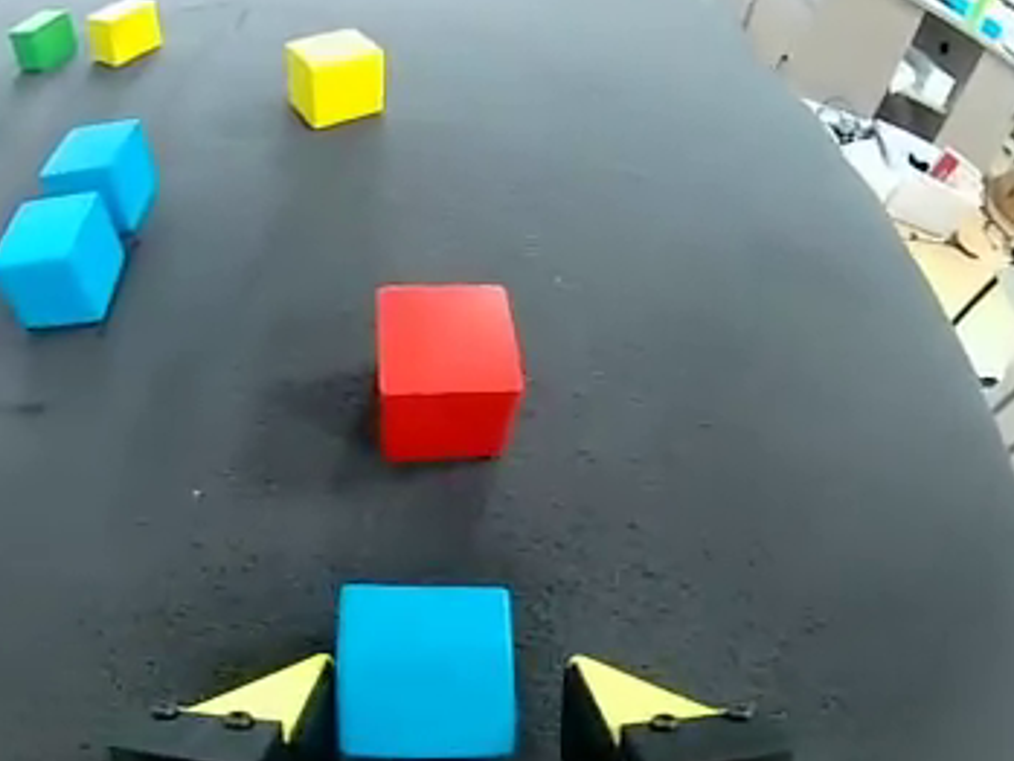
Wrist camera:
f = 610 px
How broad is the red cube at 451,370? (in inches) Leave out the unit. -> 1.2
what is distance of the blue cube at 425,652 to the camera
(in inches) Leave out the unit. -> 3.8
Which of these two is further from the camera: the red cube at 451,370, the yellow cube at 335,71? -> yellow cube
